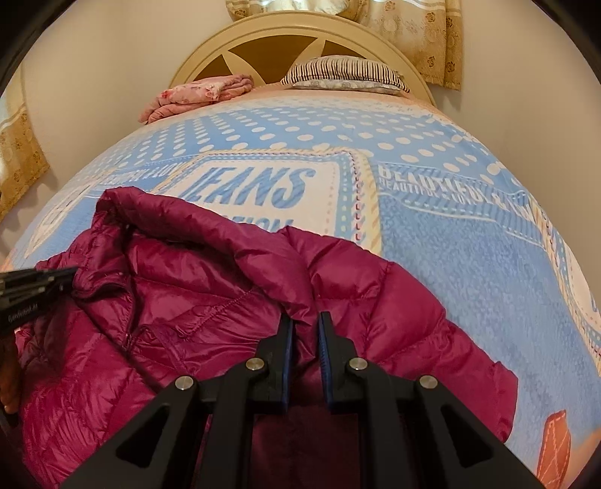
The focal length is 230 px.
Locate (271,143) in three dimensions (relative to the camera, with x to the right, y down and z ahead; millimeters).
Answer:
(-57, -210, 372)

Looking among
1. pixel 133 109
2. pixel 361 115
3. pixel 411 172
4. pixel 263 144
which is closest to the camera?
pixel 411 172

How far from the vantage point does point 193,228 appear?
0.156m

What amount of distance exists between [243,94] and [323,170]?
1.069 m

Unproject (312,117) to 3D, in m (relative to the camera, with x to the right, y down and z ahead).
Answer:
(0.023, -0.350, 0.486)

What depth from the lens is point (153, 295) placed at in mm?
157

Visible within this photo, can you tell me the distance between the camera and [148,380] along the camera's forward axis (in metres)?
0.109

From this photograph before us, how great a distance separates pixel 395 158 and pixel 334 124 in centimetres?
19.5

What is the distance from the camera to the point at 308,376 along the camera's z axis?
0.344 feet

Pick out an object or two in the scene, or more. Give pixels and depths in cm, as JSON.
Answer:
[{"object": "bed", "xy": [470, 263], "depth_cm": 17.0}]

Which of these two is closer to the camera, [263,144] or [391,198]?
[391,198]

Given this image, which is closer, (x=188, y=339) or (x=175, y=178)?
(x=188, y=339)

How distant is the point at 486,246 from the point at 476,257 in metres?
0.030

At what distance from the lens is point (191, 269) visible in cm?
16.1

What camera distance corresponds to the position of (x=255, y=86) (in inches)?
43.53

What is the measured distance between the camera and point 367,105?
0.589 metres

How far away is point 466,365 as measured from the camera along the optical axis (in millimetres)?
97

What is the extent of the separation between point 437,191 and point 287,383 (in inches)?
11.02
